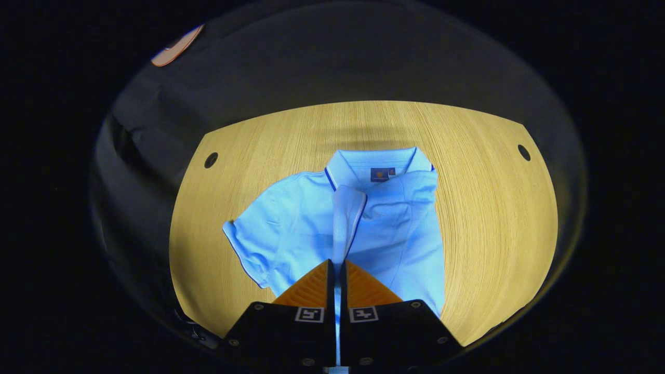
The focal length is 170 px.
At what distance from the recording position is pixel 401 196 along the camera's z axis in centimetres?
23.6

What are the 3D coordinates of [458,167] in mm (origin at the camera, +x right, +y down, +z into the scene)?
(230, -50, 241)

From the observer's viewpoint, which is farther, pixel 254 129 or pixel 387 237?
pixel 254 129

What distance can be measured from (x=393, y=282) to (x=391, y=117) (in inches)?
14.00

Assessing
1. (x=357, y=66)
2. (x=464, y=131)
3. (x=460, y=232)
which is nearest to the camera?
(x=460, y=232)

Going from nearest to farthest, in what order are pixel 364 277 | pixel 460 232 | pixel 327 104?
pixel 364 277 → pixel 460 232 → pixel 327 104

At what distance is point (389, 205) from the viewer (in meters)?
0.235

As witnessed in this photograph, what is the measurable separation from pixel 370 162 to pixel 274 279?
0.886 feet

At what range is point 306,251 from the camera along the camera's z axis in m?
0.232

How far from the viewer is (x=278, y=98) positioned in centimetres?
32.9

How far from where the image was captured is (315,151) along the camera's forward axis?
0.307 metres

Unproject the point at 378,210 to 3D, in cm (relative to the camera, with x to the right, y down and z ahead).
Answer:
(6.6, 3.2, 23.5)

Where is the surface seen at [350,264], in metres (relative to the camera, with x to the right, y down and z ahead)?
(0.015, 0.072, 0.130)

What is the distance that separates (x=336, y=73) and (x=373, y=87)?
0.295 feet

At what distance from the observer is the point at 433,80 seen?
0.763ft

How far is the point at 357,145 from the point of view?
11.71 inches

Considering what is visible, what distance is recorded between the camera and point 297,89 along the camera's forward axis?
302mm

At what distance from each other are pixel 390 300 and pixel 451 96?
0.471m

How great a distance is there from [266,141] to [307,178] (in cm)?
17.1

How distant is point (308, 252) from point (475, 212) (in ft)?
0.934

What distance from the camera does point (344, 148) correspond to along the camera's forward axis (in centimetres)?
29.9

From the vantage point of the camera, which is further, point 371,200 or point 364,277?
point 371,200

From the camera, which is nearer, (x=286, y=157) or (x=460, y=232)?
(x=460, y=232)
